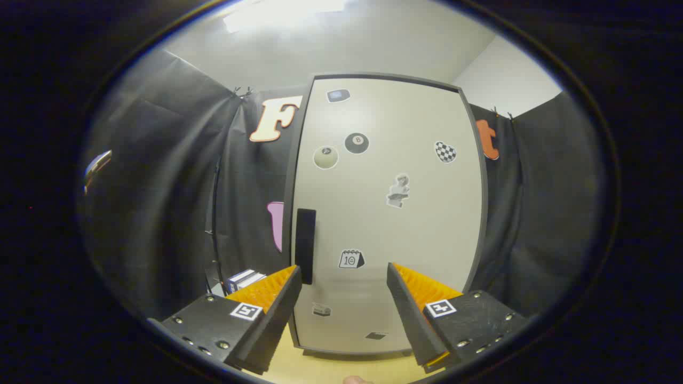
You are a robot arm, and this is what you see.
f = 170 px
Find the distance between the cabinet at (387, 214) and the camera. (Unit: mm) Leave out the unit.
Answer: 227
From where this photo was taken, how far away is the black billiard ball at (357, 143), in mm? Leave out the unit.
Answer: 240
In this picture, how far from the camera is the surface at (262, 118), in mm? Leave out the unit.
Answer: 730
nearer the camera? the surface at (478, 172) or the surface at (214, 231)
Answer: surface at (478, 172)
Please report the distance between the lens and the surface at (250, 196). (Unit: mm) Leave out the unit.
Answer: 708
